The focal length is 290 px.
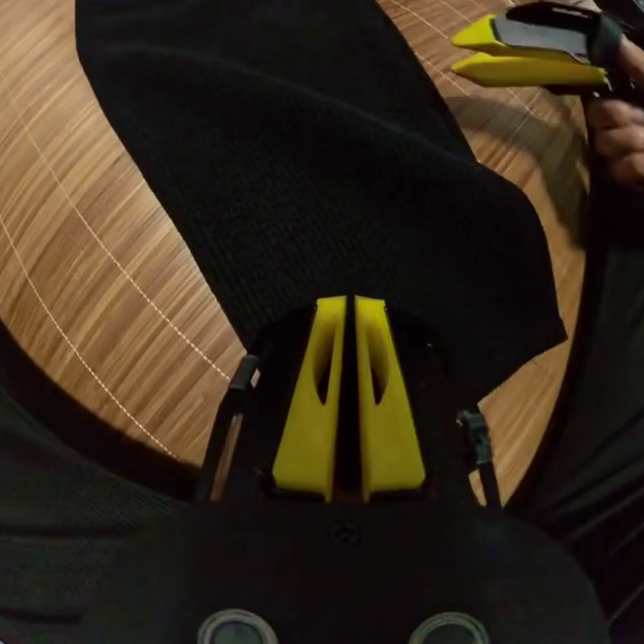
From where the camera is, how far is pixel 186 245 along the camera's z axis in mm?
200

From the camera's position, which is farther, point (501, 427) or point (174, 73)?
point (501, 427)

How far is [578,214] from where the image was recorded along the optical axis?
0.803 ft

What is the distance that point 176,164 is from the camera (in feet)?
0.626

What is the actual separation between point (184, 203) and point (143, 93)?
0.132m

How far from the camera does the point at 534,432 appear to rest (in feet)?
0.805

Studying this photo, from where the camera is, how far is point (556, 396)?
9.77 inches

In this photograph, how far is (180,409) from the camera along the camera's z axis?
204mm

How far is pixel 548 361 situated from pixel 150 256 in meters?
0.384

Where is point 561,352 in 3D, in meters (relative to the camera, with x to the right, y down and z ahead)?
(0.257, 0.036, 0.247)

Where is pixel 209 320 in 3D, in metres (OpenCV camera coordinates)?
(-0.083, -0.001, 0.207)

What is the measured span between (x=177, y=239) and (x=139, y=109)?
0.444ft

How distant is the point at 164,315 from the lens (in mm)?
203

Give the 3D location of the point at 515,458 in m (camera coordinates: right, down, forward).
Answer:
(0.200, 0.146, 0.243)

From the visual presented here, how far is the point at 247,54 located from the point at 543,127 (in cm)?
34.7

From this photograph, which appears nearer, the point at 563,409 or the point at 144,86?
the point at 144,86

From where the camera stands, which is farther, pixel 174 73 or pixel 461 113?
pixel 461 113

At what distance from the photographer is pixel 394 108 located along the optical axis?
0.212m

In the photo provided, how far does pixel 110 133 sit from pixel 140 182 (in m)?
0.076

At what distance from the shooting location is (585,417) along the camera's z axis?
208 mm

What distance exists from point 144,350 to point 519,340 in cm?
31.1
